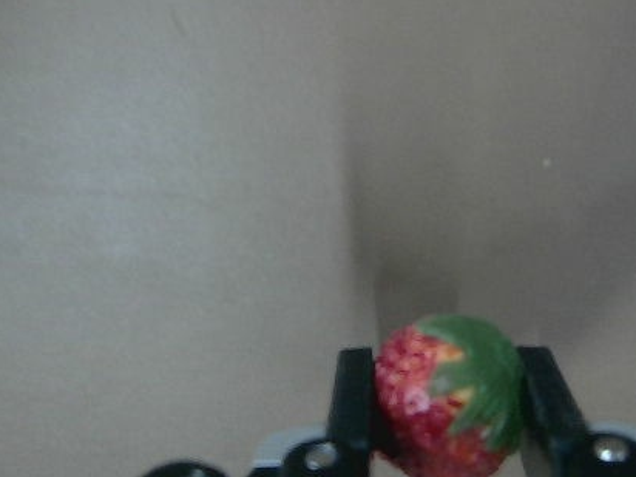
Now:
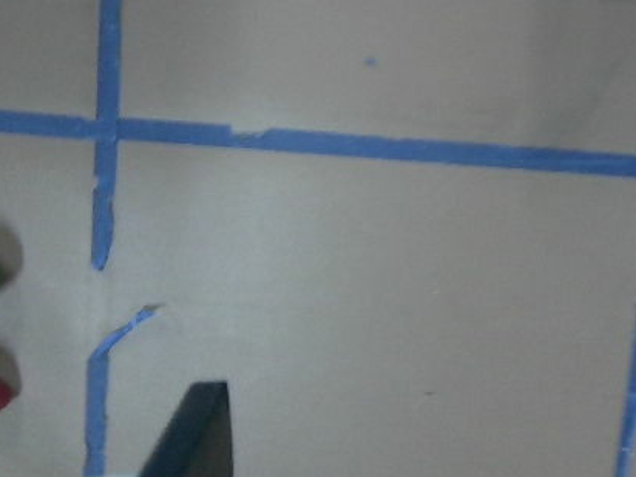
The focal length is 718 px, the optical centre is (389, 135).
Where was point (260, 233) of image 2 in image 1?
[171, 42]
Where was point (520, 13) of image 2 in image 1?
out of view
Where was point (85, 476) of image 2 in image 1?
out of view
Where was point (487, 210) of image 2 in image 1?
out of view
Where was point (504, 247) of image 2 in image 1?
out of view
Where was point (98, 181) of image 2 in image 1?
out of view
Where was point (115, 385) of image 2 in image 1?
out of view
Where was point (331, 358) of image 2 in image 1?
[326, 295]
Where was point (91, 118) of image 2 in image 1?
out of view
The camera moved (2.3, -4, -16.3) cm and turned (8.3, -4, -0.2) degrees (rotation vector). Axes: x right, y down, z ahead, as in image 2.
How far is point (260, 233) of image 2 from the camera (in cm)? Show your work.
Same point in image 1: (171, 42)
Lens distortion: small
Corrected for the turn = (171, 42) rotated by (-8.3, 4, 0.2) degrees = (226, 147)
Disparity in y = 147 − 233 = -86 px
Pixels from centre = 147 − 135 = 12 px
Depth = (focal length × move down − pixels from centre × move ahead) / disparity = (718 × (-4) − 12 × (-16.3)) / (-86) = (-2872 − (-195.6)) / (-86) = -2676.4 / (-86) = 31.1 cm
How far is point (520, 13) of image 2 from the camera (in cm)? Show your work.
Same point in image 1: out of view, so can't triangulate
Depth by eye ≈ 29.7 cm
